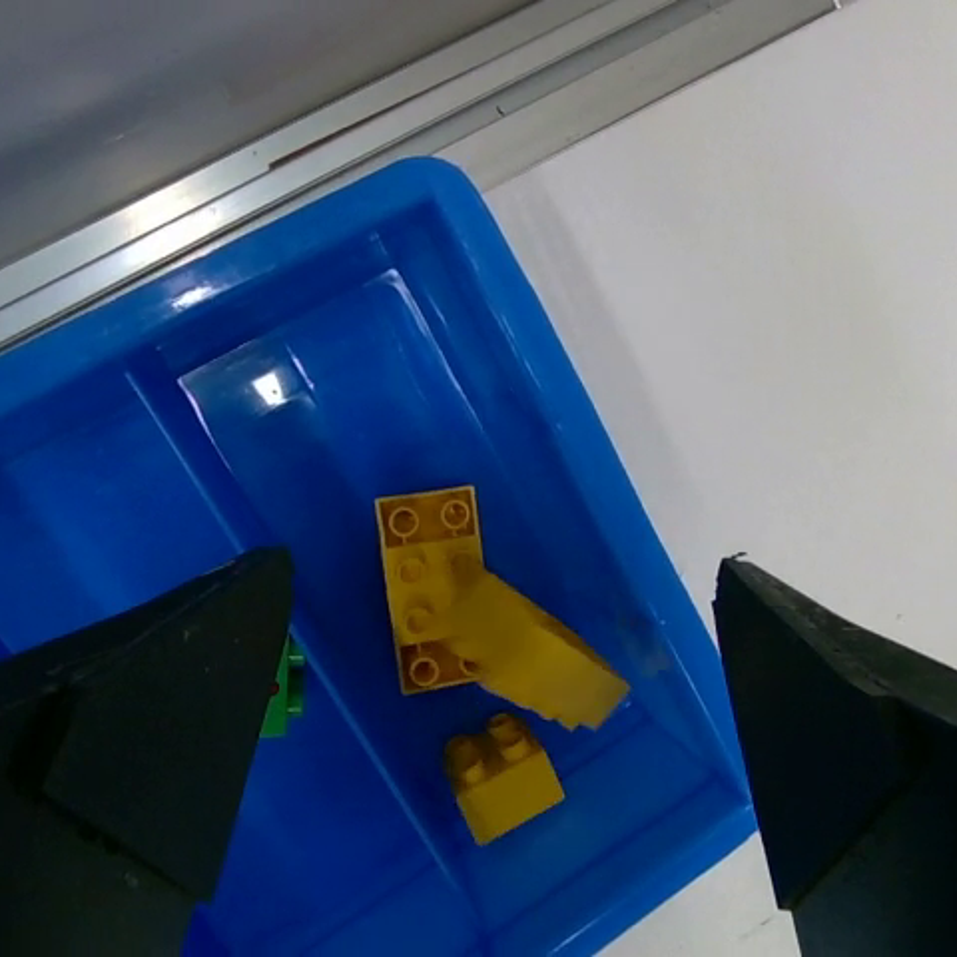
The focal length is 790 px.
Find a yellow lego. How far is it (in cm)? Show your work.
Pixel: (505, 786)
Endpoints: (477, 736), (524, 822)
Apparent size = √((524 - 477)² + (822 - 736)²) = 98 px
Actual size ≈ 3.1 cm
Distance = focal length × actual size / apparent size = 790 × 3.1 / 98 = 25.0 cm
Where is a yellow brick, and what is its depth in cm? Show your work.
Pixel: (533, 662)
Endpoints: (453, 605), (607, 715)
Apparent size = √((607 - 453)² + (715 - 605)²) = 189 px
Actual size ≈ 6.0 cm
Distance = focal length × actual size / apparent size = 790 × 6.0 / 189 = 25.1 cm
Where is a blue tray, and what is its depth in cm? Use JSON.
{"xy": [355, 353], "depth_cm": 25.4}
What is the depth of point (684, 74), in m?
0.290
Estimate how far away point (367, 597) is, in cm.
25.9
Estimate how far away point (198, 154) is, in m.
0.245
